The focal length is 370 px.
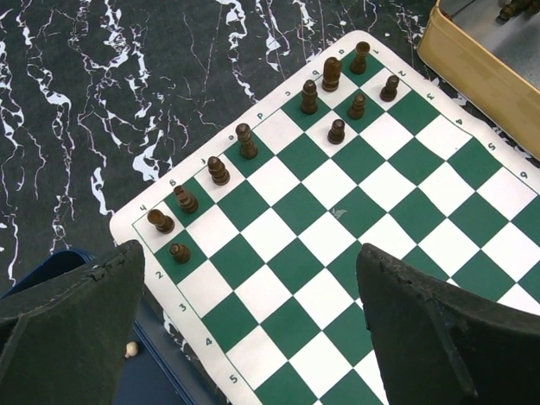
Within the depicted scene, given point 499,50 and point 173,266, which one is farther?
point 499,50

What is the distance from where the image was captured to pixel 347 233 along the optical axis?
13.11 inches

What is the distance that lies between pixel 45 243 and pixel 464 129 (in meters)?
0.41

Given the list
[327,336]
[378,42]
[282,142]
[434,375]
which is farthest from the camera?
[378,42]

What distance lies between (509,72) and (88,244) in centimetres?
39.9

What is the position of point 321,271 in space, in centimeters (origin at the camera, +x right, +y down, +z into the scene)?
(4.4, 6.0, 32.4)

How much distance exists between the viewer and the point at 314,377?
29.8 centimetres

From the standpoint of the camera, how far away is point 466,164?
0.35 meters

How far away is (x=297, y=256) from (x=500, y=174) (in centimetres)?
19.7

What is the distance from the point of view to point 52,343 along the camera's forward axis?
3.12 inches

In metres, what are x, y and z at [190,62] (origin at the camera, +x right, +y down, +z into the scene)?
(-0.087, -0.153, 0.405)

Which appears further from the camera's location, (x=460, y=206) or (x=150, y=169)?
(x=150, y=169)

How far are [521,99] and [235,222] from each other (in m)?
0.27

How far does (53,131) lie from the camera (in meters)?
0.39

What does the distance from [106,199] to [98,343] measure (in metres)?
0.28

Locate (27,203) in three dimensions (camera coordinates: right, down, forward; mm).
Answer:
(-245, 1, 364)

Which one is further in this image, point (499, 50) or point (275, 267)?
point (499, 50)

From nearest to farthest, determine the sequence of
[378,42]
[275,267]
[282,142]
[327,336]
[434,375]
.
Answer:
[434,375] < [327,336] < [275,267] < [282,142] < [378,42]

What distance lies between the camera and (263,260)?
0.33 m

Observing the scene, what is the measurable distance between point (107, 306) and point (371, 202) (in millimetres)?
272

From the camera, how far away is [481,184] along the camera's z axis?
0.34 metres

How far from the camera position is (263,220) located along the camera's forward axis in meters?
0.34

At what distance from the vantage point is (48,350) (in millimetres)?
78
